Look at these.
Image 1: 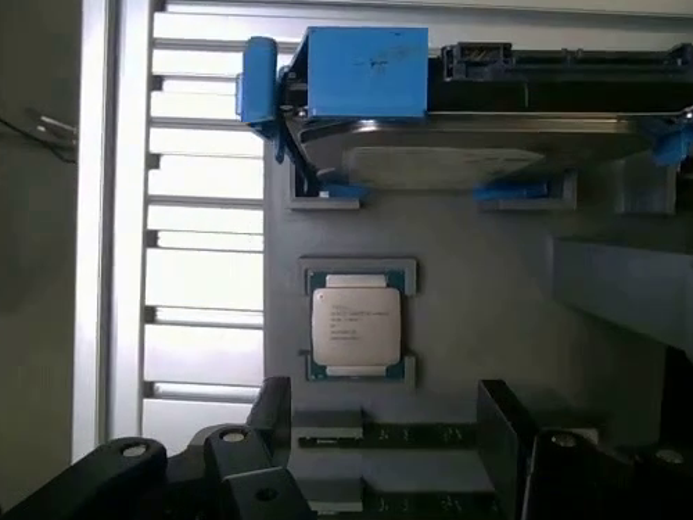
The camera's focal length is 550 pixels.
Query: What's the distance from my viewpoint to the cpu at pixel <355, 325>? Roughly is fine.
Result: approx. 26 centimetres
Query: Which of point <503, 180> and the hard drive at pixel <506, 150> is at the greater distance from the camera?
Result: point <503, 180>
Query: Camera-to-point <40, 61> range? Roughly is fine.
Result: approx. 104 centimetres
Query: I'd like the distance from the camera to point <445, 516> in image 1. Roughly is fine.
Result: approx. 27 centimetres
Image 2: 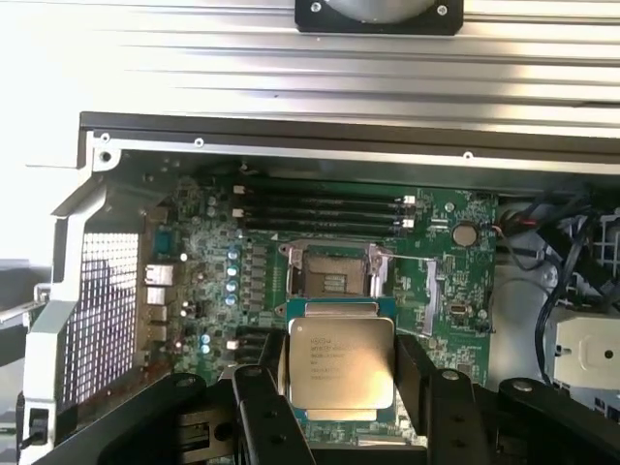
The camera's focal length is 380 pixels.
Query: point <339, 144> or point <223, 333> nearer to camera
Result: point <339, 144>
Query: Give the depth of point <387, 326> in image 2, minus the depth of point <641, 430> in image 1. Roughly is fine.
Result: -13 centimetres
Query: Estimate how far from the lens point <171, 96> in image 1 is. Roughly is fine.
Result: approx. 28 centimetres
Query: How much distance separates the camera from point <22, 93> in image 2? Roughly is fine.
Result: approx. 38 centimetres
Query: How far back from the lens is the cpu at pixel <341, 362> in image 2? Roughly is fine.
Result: approx. 14 centimetres
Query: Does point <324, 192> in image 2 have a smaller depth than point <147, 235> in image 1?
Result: nope
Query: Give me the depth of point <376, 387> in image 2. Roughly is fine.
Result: approx. 14 centimetres
